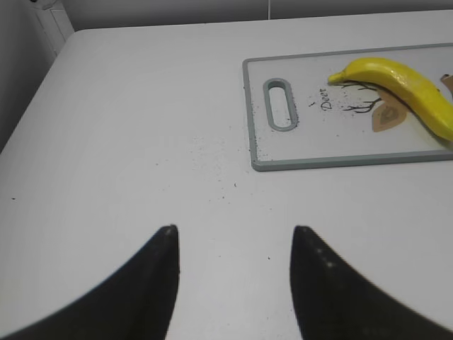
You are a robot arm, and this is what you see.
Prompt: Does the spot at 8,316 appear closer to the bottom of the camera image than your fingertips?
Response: yes

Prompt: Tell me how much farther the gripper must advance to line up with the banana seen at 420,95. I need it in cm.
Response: 34.4

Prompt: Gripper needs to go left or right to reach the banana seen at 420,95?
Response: right

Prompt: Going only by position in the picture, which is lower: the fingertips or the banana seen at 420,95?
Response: the fingertips

